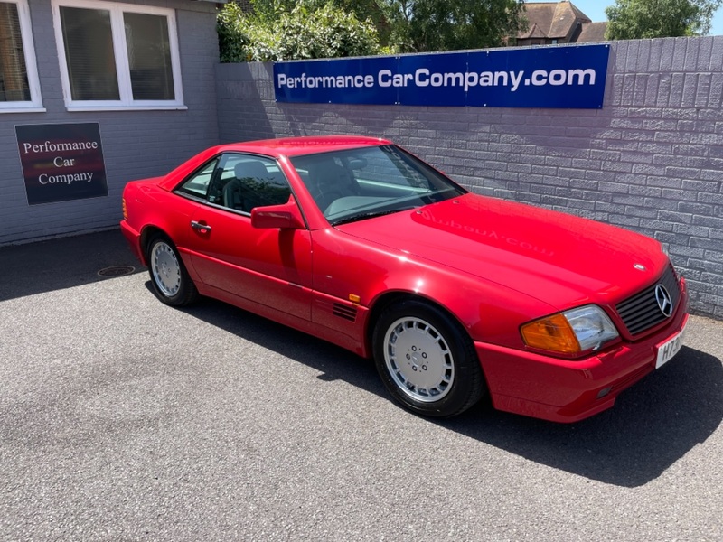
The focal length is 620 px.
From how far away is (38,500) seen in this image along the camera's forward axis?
2957 mm

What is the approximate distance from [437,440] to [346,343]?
0.89 m

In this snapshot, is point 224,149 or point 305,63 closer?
point 224,149

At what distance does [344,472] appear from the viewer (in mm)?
3131

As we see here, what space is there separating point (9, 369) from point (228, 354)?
152 cm

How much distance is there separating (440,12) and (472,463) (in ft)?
77.0

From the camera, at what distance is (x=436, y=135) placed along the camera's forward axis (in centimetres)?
685

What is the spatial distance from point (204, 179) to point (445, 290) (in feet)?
8.47

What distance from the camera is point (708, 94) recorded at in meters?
4.83

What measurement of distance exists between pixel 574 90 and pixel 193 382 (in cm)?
412

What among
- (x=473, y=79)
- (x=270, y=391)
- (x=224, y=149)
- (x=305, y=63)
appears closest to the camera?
(x=270, y=391)

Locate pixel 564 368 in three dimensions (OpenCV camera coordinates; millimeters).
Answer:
(988, 473, 3008)

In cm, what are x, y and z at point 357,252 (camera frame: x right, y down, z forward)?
(-2, -11, 375)

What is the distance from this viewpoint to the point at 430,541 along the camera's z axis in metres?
2.64

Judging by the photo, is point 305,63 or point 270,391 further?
point 305,63

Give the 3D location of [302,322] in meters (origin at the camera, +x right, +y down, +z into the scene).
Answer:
(-0.41, 0.36, 4.23)

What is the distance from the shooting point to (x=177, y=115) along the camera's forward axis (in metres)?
9.37

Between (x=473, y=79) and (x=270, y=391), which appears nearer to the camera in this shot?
(x=270, y=391)

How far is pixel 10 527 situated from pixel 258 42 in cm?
813

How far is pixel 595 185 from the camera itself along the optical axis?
18.6ft

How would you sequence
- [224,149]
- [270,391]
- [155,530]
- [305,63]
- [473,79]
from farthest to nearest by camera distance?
[305,63]
[473,79]
[224,149]
[270,391]
[155,530]

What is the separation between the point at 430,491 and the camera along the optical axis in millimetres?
2969

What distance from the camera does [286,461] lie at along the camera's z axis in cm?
324
